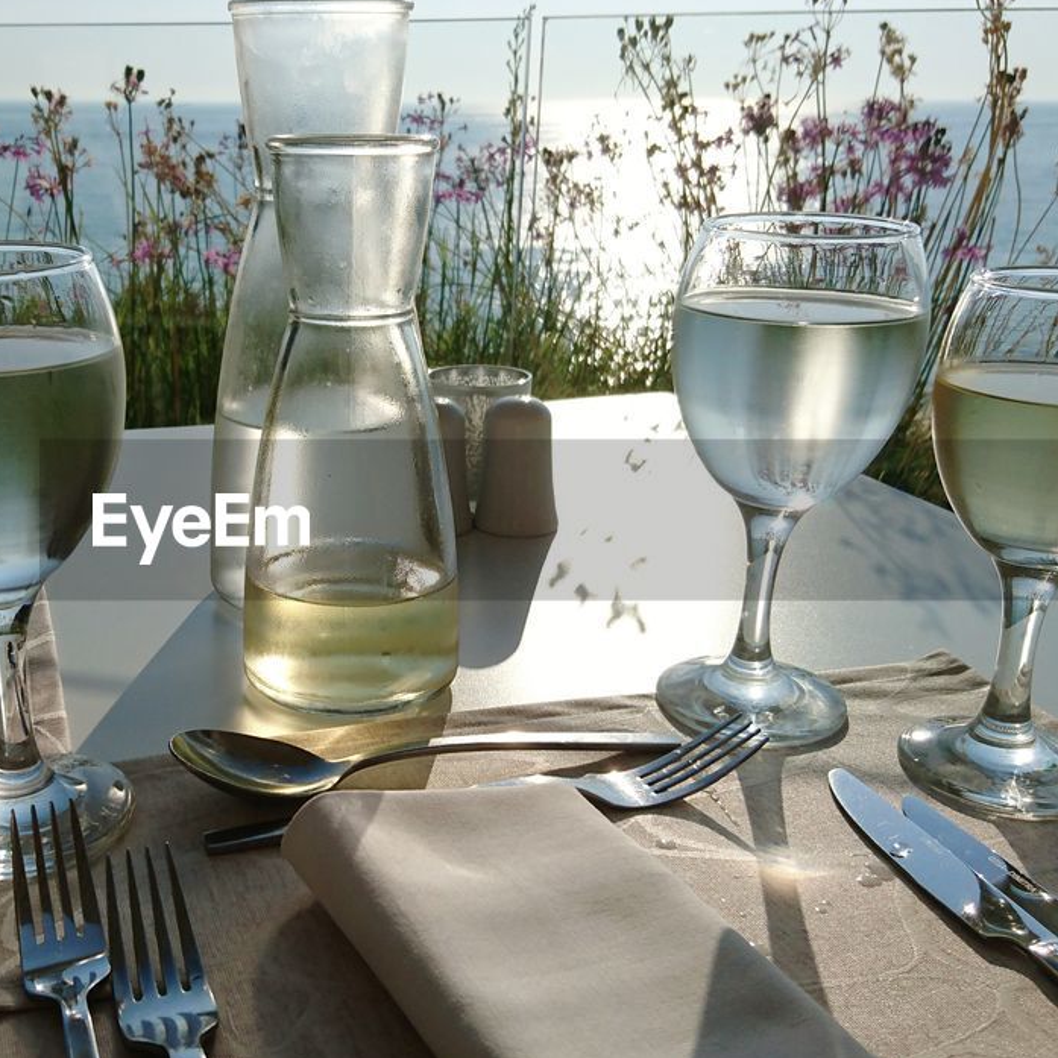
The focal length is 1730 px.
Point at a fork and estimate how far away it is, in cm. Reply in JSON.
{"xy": [595, 787], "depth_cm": 50.6}
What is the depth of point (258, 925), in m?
0.442
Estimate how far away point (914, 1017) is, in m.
0.411
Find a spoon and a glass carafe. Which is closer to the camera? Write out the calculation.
Spoon: at (322, 776), depth ≈ 50.9 cm
Glass carafe: at (293, 97), depth ≈ 60.7 cm
Depths: 50.9 < 60.7
Closer: spoon
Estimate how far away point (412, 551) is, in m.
0.579
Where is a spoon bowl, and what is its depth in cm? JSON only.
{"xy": [255, 764], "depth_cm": 50.9}
